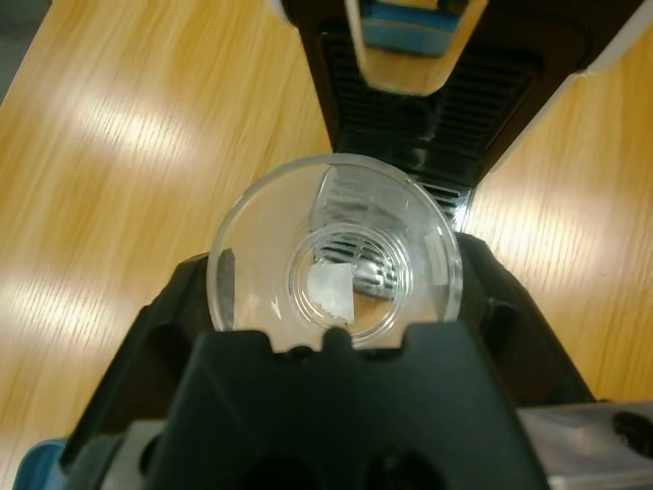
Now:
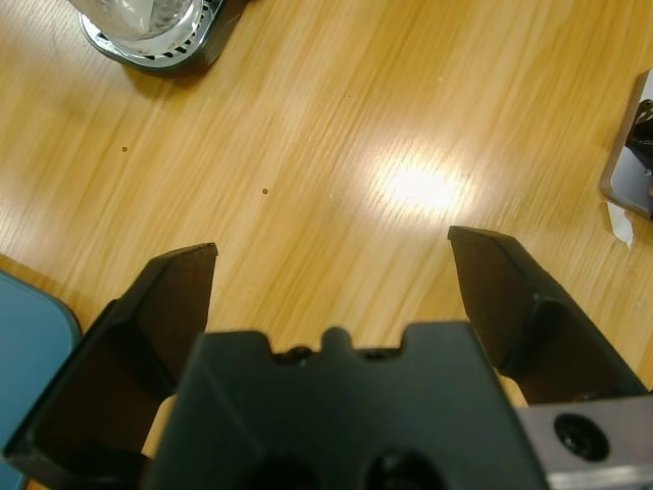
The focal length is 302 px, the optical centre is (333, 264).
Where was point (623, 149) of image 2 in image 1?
out of view
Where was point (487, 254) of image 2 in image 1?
on the gripper
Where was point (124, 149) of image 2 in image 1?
hidden
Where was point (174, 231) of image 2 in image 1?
hidden
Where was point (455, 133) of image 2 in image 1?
out of view
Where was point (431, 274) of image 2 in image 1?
out of view
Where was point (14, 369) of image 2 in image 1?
out of view
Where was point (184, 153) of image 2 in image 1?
hidden
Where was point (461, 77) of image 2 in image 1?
out of view
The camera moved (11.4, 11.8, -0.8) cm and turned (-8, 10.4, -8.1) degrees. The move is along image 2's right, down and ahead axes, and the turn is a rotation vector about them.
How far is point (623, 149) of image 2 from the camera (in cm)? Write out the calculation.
Match in image 1: out of view, so can't triangulate
Estimated depth ≈ 21.2 cm
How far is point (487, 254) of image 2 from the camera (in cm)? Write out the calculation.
Match in image 1: it moves with the camera, so can't triangulate
Estimated depth ≈ 9.6 cm
